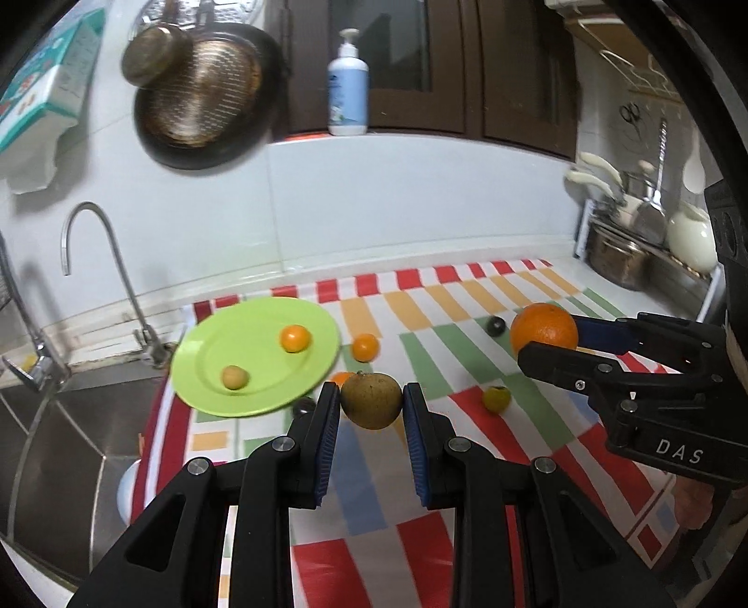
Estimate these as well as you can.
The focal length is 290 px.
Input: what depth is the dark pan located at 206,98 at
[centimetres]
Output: 23.0 cm
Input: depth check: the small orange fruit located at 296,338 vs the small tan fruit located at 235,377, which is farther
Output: The small orange fruit
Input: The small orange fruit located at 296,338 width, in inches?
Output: 1.5 in
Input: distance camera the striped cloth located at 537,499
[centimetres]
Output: 5.5 cm
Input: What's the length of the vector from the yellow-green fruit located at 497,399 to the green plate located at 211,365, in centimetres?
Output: 32.3 cm
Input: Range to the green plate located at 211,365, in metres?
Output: 0.311 m
